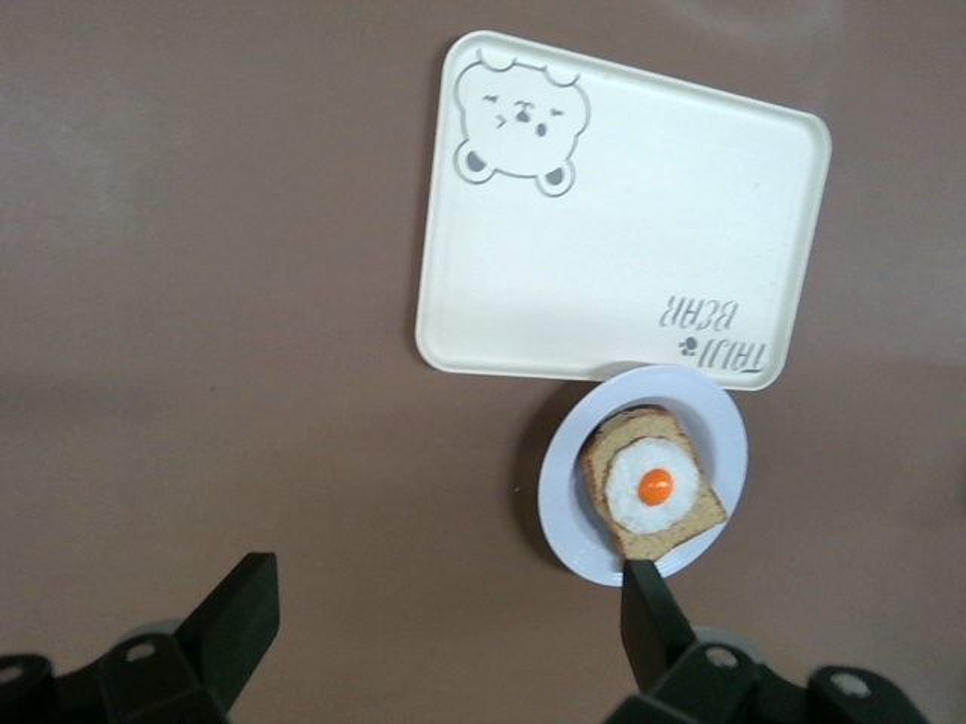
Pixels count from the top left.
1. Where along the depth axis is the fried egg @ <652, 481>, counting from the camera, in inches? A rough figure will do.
21 in
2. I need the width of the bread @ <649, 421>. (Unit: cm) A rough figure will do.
11 cm
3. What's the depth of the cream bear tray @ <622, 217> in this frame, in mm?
517 mm
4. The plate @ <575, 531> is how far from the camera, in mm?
543 mm
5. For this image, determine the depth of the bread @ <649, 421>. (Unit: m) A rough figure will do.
0.54 m
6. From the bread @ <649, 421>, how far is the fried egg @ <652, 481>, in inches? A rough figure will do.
2 in
